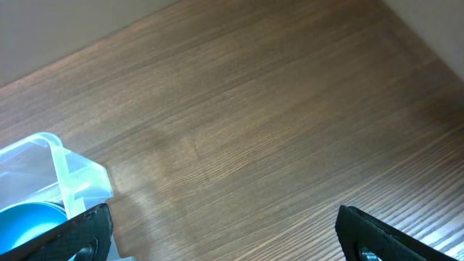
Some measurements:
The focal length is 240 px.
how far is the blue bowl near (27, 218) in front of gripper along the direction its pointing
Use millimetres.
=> Something like 188 millimetres.
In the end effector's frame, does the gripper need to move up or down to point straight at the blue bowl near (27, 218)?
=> Go down.
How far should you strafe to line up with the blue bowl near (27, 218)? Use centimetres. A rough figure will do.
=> About 30 centimetres left, I think.
